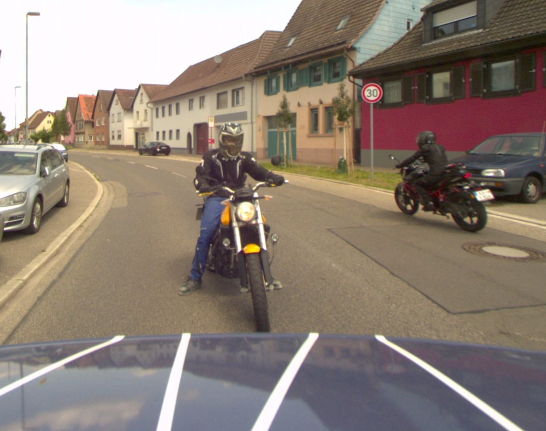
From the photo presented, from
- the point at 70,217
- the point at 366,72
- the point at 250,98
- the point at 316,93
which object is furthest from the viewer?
the point at 250,98

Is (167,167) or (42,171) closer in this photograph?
(42,171)

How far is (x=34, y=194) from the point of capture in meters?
5.71

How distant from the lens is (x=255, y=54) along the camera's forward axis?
2809cm

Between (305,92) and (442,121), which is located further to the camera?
(305,92)

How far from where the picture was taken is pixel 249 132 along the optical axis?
88.9 feet

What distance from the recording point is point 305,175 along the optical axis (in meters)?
15.4

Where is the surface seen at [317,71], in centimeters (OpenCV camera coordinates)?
(243, -830, 2168)

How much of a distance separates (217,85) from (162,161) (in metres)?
8.31

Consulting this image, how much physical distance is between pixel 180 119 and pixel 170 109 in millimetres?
2778

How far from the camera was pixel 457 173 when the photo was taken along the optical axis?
608 centimetres

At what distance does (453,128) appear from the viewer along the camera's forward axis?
15717 millimetres

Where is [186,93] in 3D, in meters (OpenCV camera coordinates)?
(-8.16, -11.33, 33.25)

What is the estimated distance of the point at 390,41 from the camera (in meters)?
20.1

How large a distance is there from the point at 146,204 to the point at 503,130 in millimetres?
12150

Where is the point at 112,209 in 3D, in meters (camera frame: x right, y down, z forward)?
(-4.10, -0.10, 9.07)

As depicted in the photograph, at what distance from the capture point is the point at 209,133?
105ft

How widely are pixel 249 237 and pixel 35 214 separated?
456 cm

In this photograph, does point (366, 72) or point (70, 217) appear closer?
point (70, 217)

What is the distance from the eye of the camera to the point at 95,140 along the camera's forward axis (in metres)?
70.9

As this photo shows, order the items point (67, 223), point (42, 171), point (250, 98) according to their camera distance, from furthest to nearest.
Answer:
point (250, 98), point (67, 223), point (42, 171)

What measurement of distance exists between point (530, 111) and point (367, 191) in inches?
253

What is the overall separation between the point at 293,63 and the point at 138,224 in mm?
16901
